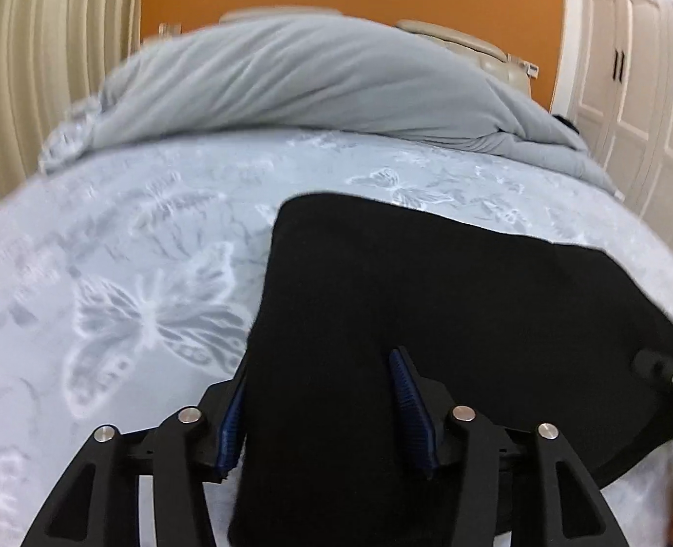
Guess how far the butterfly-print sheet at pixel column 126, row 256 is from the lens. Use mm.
Roughly 215 mm from the viewpoint.

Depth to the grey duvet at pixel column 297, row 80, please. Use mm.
481 mm from the camera.

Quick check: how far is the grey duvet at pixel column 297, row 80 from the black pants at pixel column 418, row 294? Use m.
About 0.511 m, straight-line.

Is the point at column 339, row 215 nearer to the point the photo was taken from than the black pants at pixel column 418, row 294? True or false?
False.

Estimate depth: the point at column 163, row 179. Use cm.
About 34.8 cm from the camera.

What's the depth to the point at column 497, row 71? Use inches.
Maybe 45.5 in.

